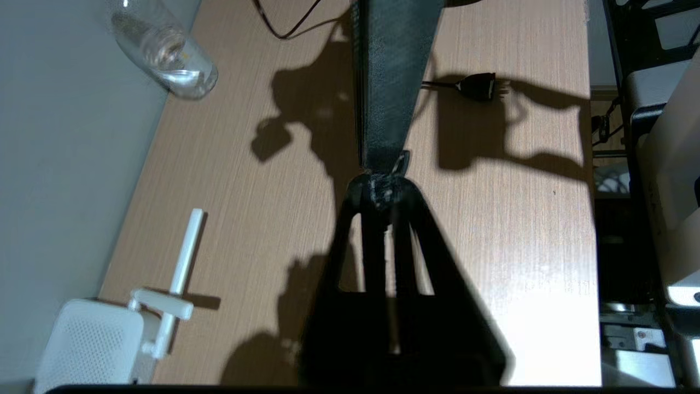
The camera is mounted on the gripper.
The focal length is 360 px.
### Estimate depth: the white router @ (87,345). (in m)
~0.321 m

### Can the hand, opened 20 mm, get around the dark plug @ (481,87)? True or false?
false

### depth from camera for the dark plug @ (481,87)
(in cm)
~35.3 cm

